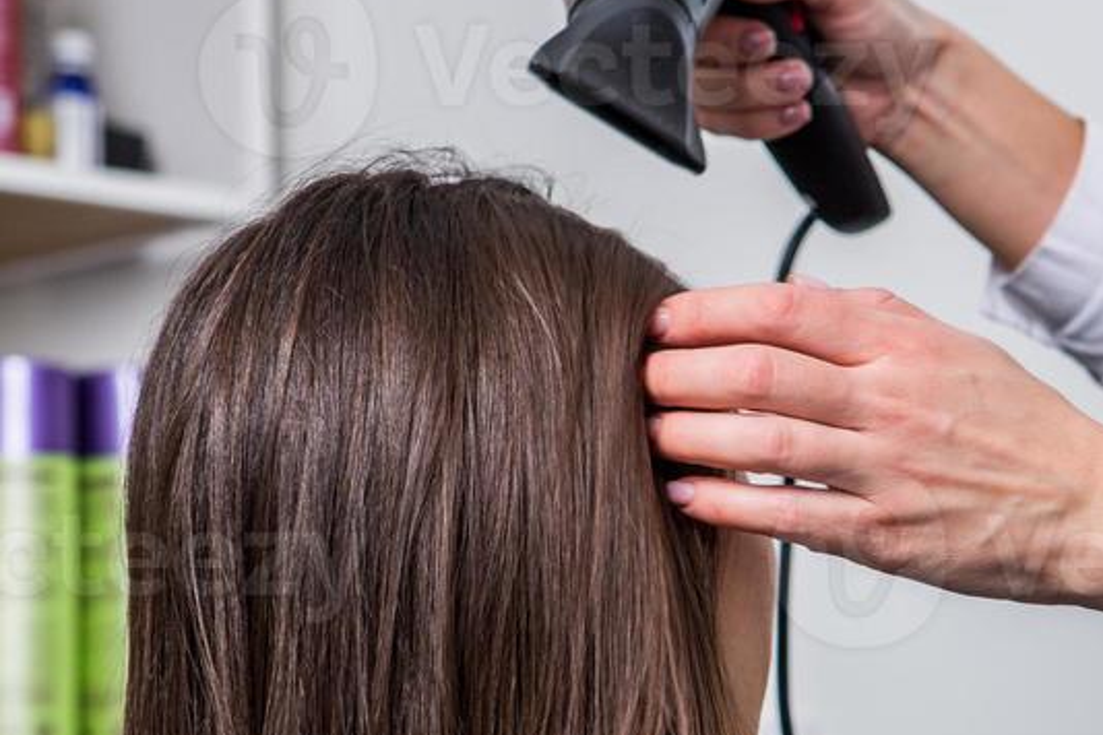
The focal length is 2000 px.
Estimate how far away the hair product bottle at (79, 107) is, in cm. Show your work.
Endpoints: (70, 27), (81, 170)
Real span: about 11.8 cm
Span in pixels = sqrt((81 - 70)^2 + (170 - 27)^2) = 143 px
Distance = focal length * real span / span in pixels = 2000 * 11.8 / 143 = 165.0 cm
